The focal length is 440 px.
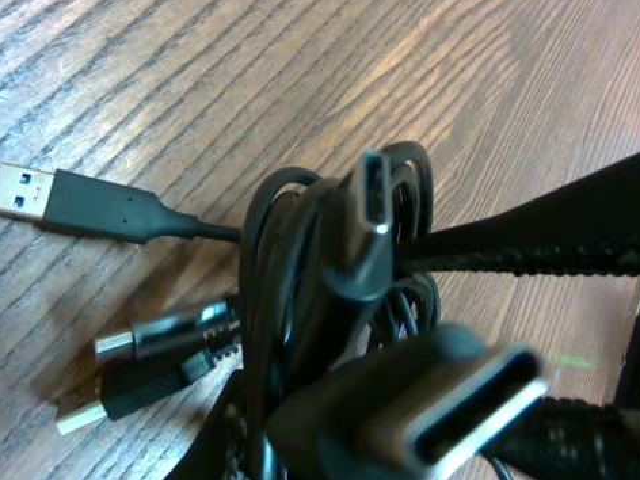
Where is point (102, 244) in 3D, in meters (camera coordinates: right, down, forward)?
(-0.061, 0.001, 0.119)

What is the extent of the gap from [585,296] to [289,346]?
36.3 centimetres

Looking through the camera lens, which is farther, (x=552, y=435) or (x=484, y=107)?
(x=484, y=107)

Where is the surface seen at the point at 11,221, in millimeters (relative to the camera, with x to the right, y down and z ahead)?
(-78, -5, 104)

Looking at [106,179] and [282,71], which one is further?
[282,71]

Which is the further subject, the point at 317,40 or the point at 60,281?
the point at 317,40

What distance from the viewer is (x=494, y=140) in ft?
0.891

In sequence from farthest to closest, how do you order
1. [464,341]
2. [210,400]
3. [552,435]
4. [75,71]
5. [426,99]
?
[426,99], [210,400], [75,71], [552,435], [464,341]

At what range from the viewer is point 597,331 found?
38.1 cm

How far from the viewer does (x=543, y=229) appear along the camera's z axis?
97 mm

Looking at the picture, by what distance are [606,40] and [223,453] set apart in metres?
0.489

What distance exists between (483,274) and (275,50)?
0.172 meters

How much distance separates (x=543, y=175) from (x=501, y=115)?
66 mm

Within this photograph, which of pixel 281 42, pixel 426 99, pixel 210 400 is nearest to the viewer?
pixel 210 400

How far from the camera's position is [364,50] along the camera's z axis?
0.640 ft

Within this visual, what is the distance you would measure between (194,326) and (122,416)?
0.030 meters

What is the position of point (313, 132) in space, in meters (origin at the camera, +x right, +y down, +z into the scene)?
(-0.003, -0.042, 0.174)

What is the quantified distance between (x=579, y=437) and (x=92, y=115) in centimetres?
13.8

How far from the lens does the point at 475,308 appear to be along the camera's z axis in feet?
0.833

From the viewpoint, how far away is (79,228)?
10.9 centimetres

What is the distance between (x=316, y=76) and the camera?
0.175 meters

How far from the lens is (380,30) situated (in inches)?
7.97

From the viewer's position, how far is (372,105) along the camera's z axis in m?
0.198
